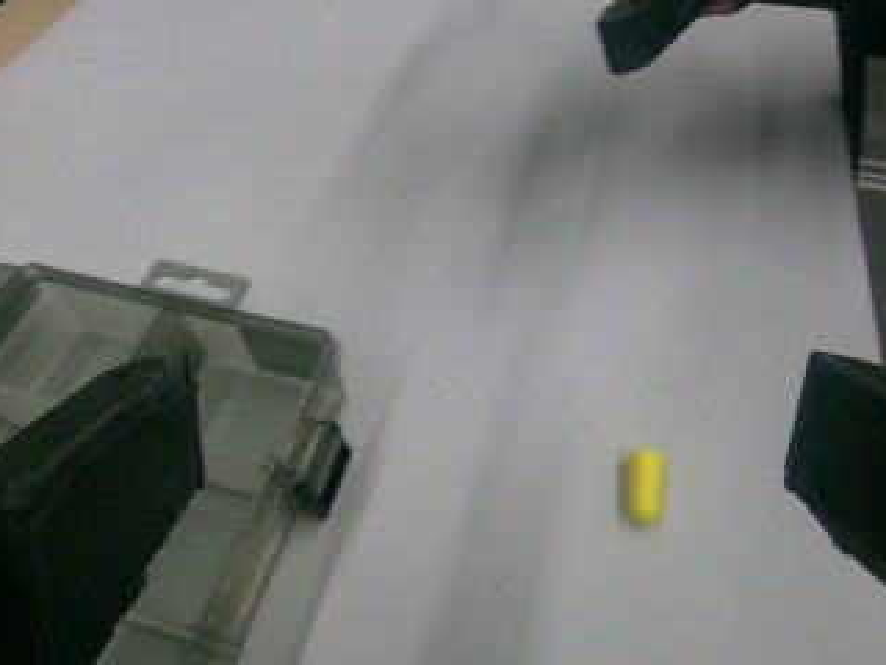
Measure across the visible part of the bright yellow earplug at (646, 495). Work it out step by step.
Real size ≈ 2.5 cm
Endpoints: (646, 450), (646, 525)
Size in pixels = 525 − 450 = 75 px
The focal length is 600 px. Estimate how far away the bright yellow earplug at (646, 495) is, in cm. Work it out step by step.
Distance from the camera = focal length × real size ÷ size in pixels = 600 × 2.5 ÷ 75 = 20.0 cm
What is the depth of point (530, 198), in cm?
30.0
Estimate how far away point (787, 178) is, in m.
0.303
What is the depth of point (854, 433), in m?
0.077
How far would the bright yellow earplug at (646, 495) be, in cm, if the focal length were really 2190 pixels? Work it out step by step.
Distance from the camera = focal length × real size ÷ size in pixels = 2190 × 2.5 ÷ 75 = 73.0 cm
